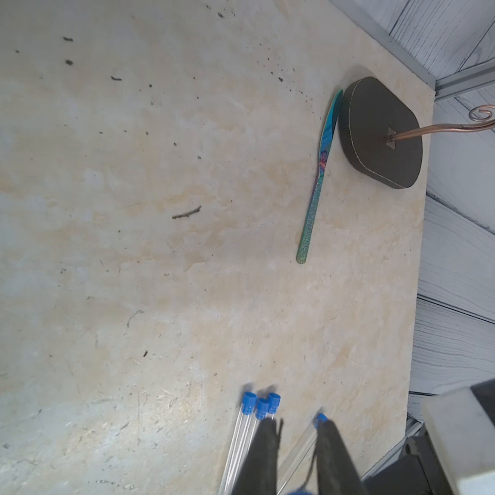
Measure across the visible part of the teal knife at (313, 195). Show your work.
Physical size ~ 21.8 cm
Endpoints: (299, 263), (337, 92)
Size in pixels = sqrt((337 - 299)**2 + (263 - 92)**2) = 175 px
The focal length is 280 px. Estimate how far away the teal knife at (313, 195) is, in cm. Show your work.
Depth = focal length * physical size / size in pixels = 280 * 21.8 / 175 = 34.9 cm
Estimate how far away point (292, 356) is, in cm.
37.8
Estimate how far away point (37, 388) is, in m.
0.203
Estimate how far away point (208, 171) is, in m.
0.271
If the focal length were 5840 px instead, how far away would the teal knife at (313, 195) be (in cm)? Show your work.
Depth = focal length * physical size / size in pixels = 5840 * 21.8 / 175 = 727.5 cm
